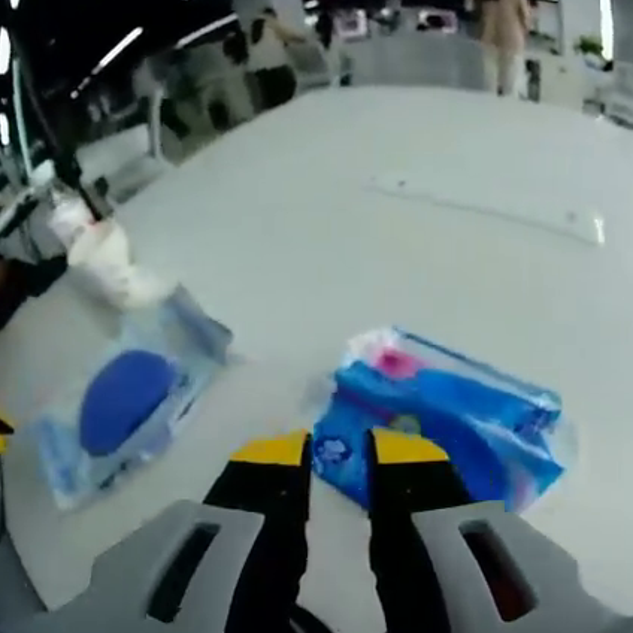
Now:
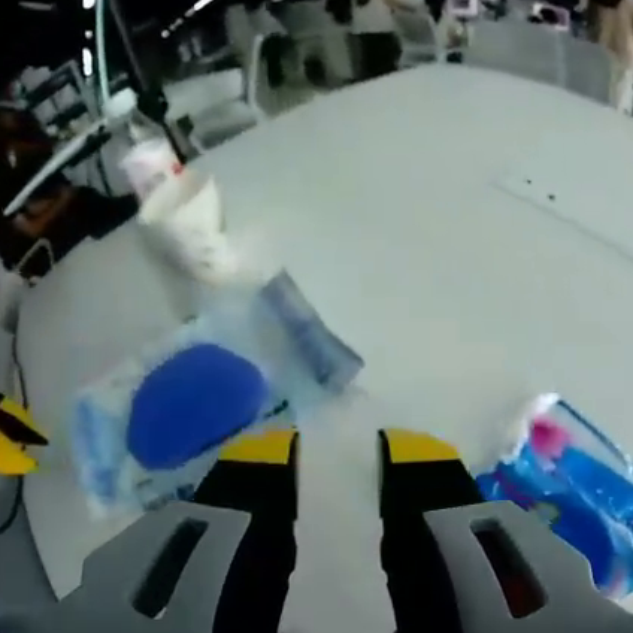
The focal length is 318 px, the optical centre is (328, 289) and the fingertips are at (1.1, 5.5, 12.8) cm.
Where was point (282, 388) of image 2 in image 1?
[183, 367]
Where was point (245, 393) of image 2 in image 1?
[158, 378]
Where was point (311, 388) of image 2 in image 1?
[203, 362]
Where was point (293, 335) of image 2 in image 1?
[188, 327]
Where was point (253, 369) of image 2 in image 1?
[162, 359]
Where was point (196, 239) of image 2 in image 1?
[113, 273]
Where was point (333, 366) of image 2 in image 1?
[215, 342]
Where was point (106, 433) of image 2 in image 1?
[65, 439]
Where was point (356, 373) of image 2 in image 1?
[229, 343]
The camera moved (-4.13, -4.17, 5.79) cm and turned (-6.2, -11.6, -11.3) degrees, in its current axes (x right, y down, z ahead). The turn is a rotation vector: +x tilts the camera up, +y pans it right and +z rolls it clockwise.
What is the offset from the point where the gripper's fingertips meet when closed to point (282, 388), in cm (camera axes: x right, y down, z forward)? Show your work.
Match in image 1: (183, 367)
Lens distortion: noticeable, but triangulation still works here
Without the rotation = (183, 367) rotated by (6.2, 11.6, 11.3) degrees = (248, 306)
Shift in y = 306 - 388 = -82 px
Pixels from centre = 306 - 289 = 17 px
Depth = (focal length * move down - pixels from centre * move ahead) / shift = (318 * (-4.17) - 17 * 5.79) / (-82) = (-1326.06 - 98.43) / (-82) = -1424.49 / (-82) = 17.4 cm
Right of the camera ~ -2.6 cm
Down from the camera ~ 5.7 cm
From the fingertips = (right, down, depth) - fingertips = (-2.6, 5.7, 17.4) - (1.1, 5.5, 12.8) = (-3.7, 0.2, 4.6) cm
Is that point where the fingertips would close? no
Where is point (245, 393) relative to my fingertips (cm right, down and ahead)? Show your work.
Match in image 1: (158, 378)
Lens distortion: noticeable, but triangulation still works here
Without the rotation = (158, 378) rotated by (6.2, 11.6, 11.3) degrees = (226, 311)
Shift in y = 311 - 393 = -82 px
Pixels from centre = 311 - 289 = 22 px
Depth = (focal length * move down - pixels from centre * move ahead) / shift = (318 * (-4.17) - 22 * 5.79) / (-82) = (-1326.06 - 127.38) / (-82) = -1453.44 / (-82) = 17.7 cm
Right of the camera ~ -4.9 cm
Down from the camera ~ 6.2 cm
From the fingertips = (right, down, depth) - fingertips = (-4.9, 6.2, 17.7) - (1.1, 5.5, 12.8) = (-6.0, 0.7, 4.9) cm
Is that point where the fingertips would close? no
